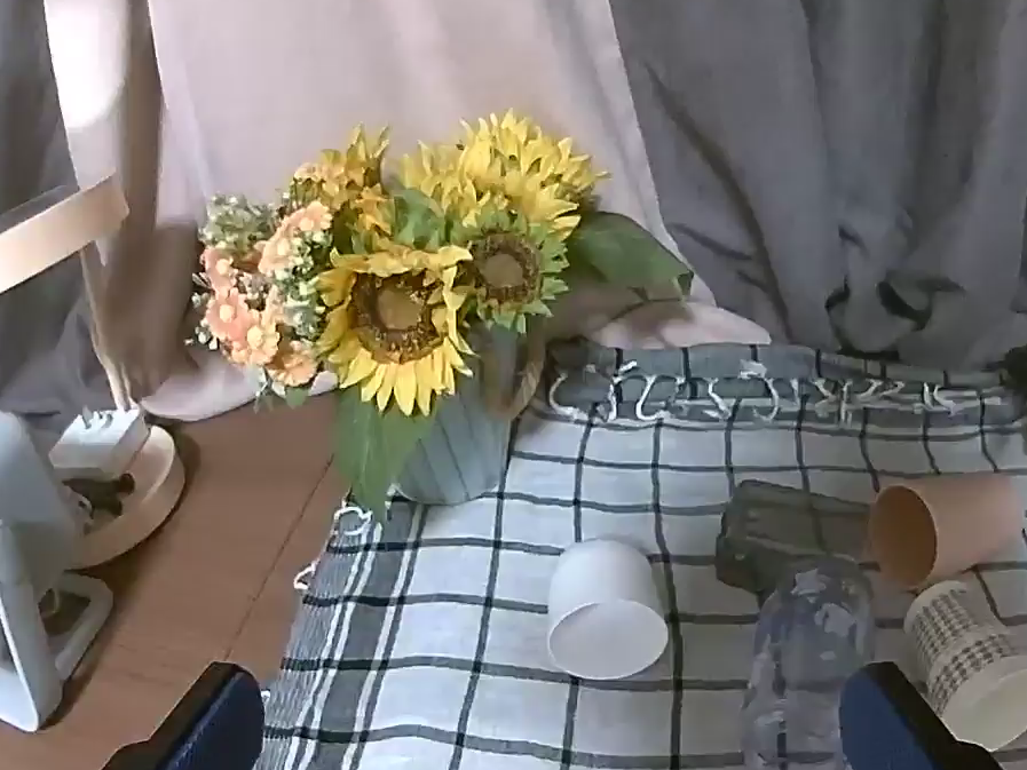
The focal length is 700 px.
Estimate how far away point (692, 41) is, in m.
0.441
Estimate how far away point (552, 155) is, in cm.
43.1
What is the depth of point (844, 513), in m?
0.482
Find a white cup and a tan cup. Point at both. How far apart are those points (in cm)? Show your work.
White cup: pixel (606, 628), depth ≈ 38.4 cm
Tan cup: pixel (931, 524), depth ≈ 41.8 cm
Difference in the image plane ≈ 22.8 cm
Depth difference = 41.8 - 38.4 = 3.4 cm
Straight-line distance = √(difference in the image plane² + depth difference²) = √(22.8² + 3.4²) = 23.1 cm
